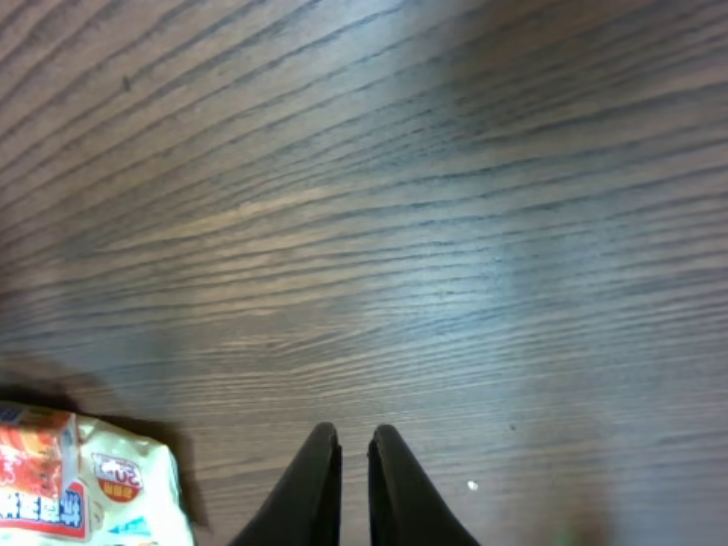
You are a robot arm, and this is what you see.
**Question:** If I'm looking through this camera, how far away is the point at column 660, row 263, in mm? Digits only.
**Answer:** 178

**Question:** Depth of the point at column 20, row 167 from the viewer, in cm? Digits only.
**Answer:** 20.7

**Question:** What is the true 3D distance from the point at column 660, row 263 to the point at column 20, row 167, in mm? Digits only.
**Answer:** 260

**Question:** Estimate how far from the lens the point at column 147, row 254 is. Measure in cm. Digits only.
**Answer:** 22.3

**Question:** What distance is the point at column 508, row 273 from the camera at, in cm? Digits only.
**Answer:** 19.2

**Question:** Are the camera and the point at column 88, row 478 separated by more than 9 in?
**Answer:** yep

